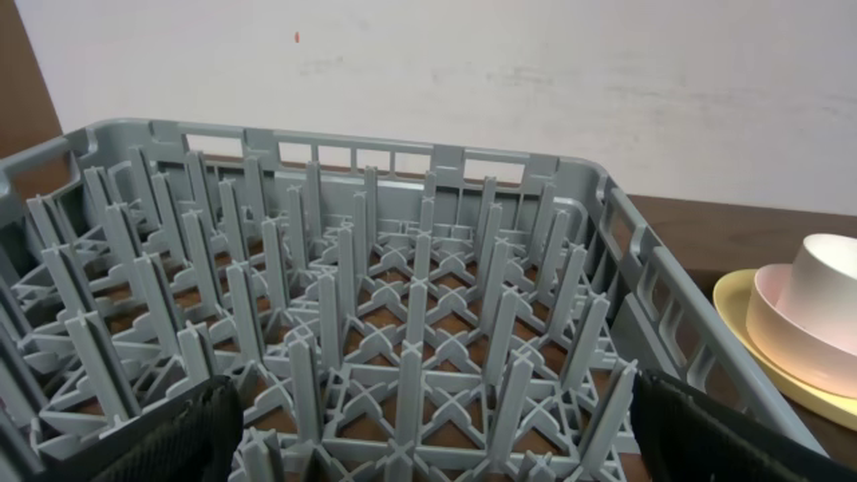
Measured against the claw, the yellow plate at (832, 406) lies right.
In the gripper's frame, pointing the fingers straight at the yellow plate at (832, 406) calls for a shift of 273 mm to the right and 158 mm down.
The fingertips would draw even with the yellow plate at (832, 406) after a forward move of 145 mm.
